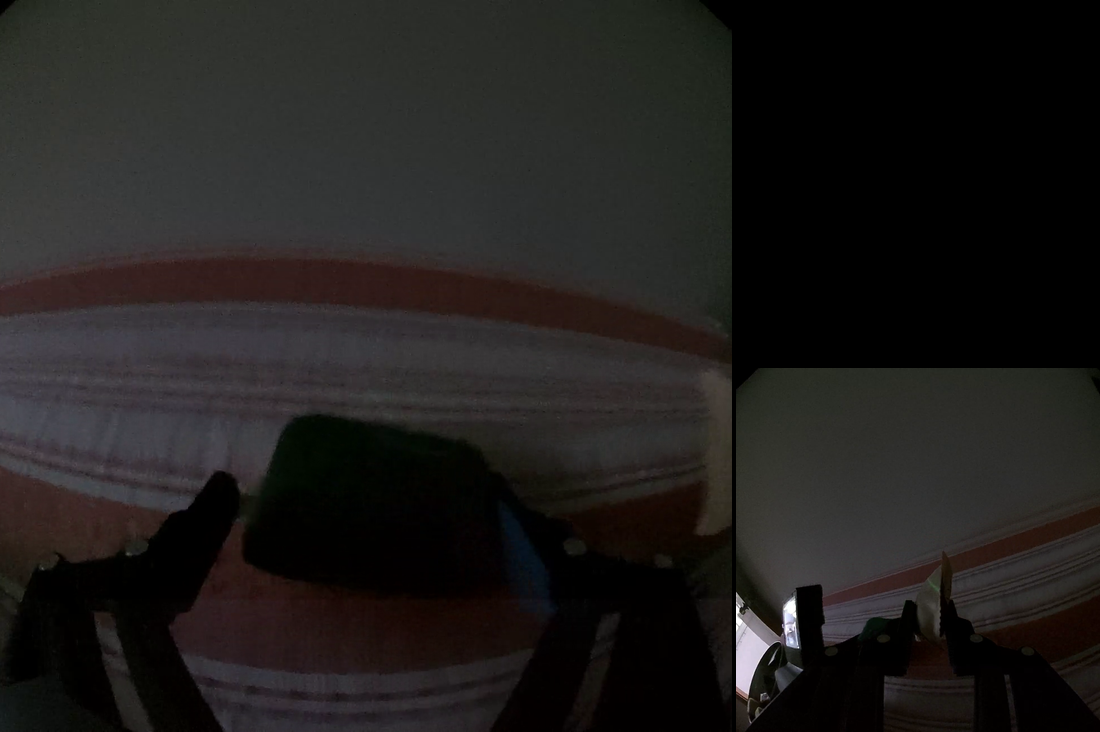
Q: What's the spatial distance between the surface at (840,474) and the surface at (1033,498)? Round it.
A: around 44 cm
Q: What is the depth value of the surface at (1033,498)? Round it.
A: around 32 cm
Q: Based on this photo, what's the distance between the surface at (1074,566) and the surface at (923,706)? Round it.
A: around 28 cm
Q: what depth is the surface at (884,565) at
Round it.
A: around 47 cm
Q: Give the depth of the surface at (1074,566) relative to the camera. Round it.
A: around 18 cm
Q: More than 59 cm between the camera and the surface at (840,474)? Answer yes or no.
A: no
